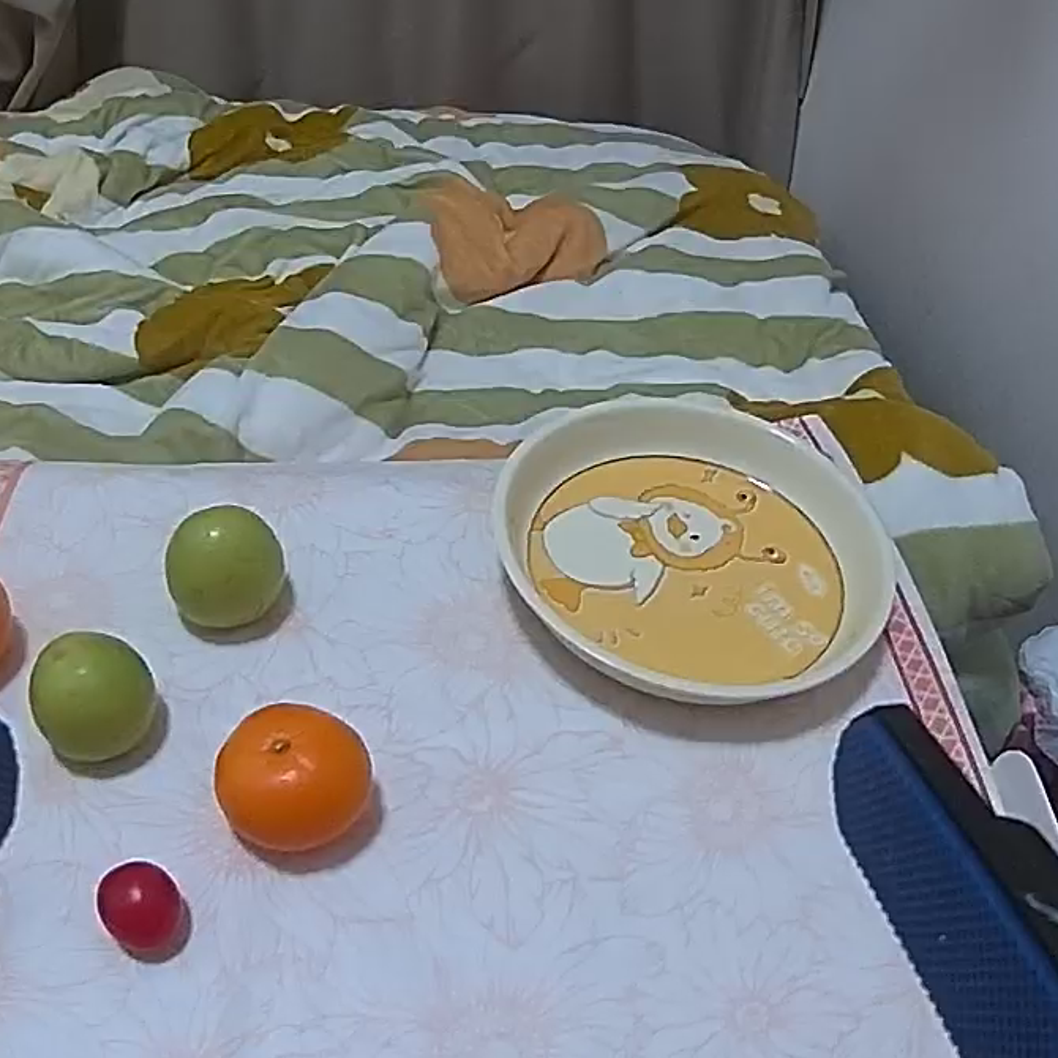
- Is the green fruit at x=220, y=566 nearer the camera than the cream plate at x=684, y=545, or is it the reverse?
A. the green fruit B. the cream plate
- A
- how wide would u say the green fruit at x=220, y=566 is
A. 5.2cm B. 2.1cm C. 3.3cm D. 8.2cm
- A
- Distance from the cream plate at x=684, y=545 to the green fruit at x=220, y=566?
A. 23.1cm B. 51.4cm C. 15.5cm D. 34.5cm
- A
